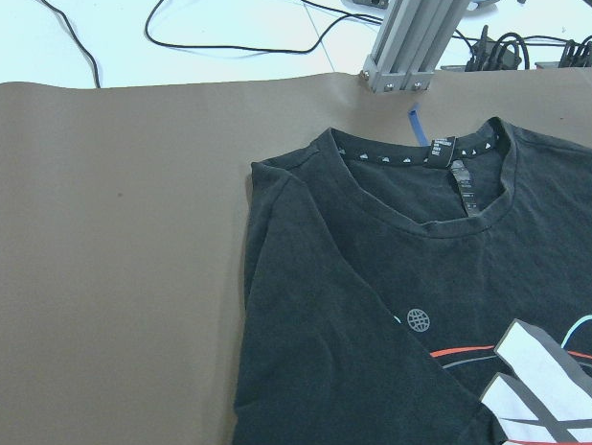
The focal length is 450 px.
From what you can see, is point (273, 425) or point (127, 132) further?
point (127, 132)

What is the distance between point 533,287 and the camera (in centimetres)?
36.3

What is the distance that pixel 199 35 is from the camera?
0.620 meters

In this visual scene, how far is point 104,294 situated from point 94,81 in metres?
0.343

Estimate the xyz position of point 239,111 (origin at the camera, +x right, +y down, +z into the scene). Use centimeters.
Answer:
(-5.1, -10.2, 41.1)

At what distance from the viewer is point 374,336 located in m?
0.311

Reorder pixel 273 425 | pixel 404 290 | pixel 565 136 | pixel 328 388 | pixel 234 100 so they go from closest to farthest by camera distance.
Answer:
pixel 273 425, pixel 328 388, pixel 404 290, pixel 234 100, pixel 565 136

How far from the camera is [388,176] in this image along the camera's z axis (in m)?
0.399

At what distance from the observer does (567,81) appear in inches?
20.79

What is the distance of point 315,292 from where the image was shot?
0.311 meters

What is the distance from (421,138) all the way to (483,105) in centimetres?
9.8

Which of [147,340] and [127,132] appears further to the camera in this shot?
[127,132]

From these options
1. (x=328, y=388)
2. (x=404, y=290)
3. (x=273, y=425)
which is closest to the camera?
(x=273, y=425)

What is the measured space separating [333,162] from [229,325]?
16.5 centimetres

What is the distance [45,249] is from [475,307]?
1.045 feet

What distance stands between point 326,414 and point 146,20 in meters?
0.568

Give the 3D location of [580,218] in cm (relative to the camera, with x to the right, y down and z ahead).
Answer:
(26.7, -0.4, 41.4)

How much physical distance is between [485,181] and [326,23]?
401 mm

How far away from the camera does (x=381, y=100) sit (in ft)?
1.472

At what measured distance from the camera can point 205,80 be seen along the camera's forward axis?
57.7 centimetres

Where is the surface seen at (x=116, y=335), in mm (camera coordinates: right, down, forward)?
(-117, 73, 289)

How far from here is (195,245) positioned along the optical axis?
33.3 cm

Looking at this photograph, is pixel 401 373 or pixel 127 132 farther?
pixel 127 132
